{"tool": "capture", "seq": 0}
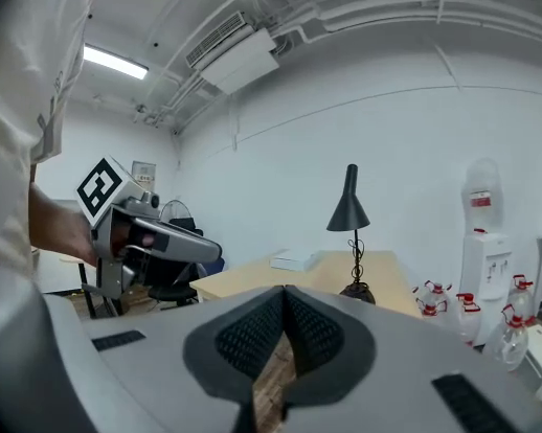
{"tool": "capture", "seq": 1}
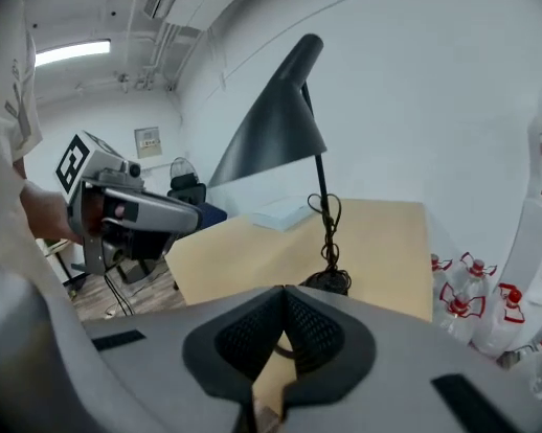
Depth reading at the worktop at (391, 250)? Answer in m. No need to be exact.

0.4

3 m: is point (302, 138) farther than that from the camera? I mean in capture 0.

nope

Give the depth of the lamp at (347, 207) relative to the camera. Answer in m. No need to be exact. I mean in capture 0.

0.5

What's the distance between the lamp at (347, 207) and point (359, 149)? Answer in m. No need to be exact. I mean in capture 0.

1.0

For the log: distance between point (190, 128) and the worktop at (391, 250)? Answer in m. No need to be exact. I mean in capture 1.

3.1

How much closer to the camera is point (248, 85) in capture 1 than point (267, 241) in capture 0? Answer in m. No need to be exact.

0.5

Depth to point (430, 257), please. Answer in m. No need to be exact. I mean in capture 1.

0.3

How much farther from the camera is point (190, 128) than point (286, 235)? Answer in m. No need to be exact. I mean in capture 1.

1.7

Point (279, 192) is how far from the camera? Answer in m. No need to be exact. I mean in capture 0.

1.6

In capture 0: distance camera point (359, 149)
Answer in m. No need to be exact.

1.2

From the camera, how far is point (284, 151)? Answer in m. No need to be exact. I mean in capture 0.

1.6

